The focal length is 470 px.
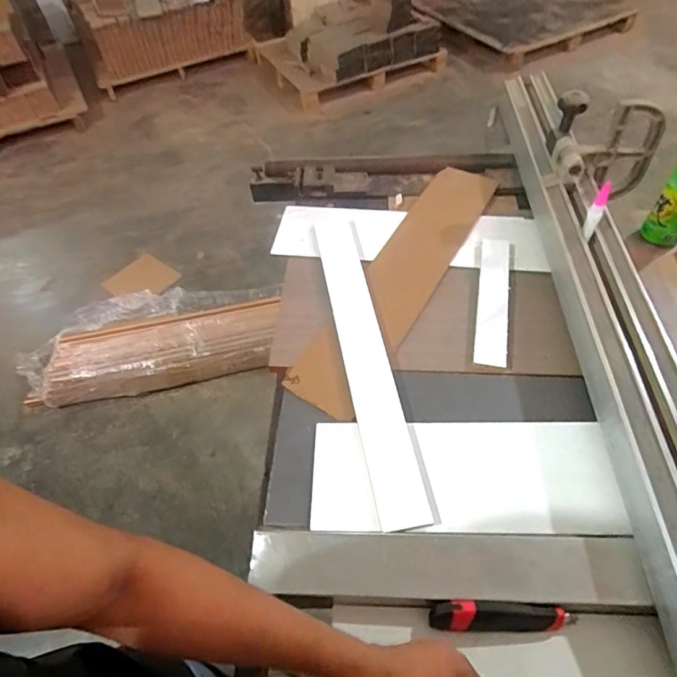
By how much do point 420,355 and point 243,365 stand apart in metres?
1.07

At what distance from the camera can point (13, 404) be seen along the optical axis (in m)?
1.67

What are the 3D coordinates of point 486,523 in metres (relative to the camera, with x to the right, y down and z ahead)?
(0.181, 0.226, 0.568)

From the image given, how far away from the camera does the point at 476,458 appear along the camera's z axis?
619 millimetres

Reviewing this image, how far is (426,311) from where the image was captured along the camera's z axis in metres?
0.79

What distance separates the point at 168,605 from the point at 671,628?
0.48 m

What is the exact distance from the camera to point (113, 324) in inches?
67.41

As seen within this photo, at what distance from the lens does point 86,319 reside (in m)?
1.71

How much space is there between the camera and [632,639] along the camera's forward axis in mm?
499

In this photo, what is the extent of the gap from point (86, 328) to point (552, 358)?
158.2 centimetres

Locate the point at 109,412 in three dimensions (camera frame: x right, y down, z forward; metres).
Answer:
(-0.799, 0.259, 1.618)

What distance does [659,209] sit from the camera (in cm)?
80.1

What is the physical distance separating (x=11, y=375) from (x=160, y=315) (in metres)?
0.58

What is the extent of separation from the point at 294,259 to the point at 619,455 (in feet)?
1.98

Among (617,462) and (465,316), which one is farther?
(465,316)

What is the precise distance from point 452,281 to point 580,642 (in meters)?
0.55

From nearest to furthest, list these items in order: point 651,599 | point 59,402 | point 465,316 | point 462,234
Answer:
point 651,599
point 465,316
point 462,234
point 59,402

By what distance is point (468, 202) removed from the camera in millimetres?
926

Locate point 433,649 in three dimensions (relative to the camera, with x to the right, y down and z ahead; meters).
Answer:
(0.087, 0.287, 0.424)

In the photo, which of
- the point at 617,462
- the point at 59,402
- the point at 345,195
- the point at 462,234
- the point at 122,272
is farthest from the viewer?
the point at 122,272

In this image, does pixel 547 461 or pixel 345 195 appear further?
pixel 345 195

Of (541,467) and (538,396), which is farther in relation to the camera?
(538,396)

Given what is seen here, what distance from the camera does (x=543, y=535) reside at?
0.54 meters
